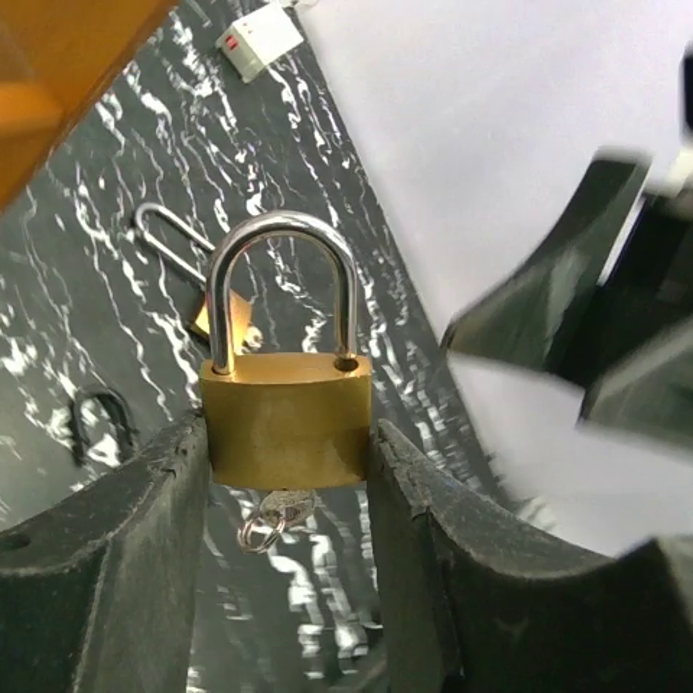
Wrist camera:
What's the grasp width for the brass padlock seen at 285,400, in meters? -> roughly 0.031 meters
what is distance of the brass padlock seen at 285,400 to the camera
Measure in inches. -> roughly 5.1 inches
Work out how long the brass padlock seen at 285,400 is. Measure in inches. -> roughly 2.3 inches
